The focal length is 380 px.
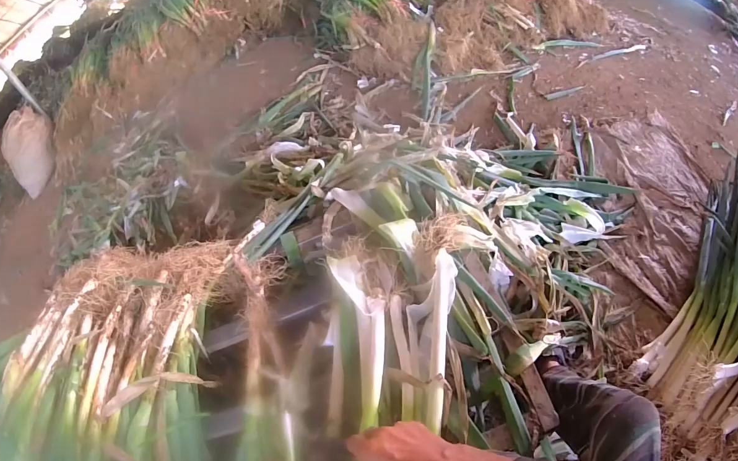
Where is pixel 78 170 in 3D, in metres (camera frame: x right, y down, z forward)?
(-1.674, -0.438, 1.766)

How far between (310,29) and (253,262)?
1.616 metres

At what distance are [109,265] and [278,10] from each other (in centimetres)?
176.2

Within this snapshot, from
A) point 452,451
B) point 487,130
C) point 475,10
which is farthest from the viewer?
point 475,10

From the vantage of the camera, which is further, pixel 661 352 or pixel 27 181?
pixel 27 181

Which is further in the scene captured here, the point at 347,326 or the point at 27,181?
the point at 27,181

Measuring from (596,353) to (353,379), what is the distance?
59.1 centimetres

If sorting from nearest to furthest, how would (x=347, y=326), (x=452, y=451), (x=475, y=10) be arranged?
1. (x=452, y=451)
2. (x=347, y=326)
3. (x=475, y=10)

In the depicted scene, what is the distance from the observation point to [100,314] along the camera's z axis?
22.57 inches

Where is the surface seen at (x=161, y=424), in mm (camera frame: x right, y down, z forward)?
(-337, 313, 499)

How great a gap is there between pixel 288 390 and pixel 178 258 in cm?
32.7

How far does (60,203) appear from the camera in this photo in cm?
154.7

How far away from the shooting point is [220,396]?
907mm

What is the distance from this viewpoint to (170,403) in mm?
528

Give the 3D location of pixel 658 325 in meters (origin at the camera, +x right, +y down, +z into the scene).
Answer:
(0.734, 0.188, 0.727)

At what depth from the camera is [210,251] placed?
0.702 metres

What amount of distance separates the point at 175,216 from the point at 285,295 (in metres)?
0.599

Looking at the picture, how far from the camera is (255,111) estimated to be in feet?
4.866

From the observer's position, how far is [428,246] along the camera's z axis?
616 mm

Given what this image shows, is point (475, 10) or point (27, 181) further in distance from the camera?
point (27, 181)

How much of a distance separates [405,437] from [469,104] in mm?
1232

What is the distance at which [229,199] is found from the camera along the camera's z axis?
1.194 metres

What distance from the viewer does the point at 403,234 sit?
647mm
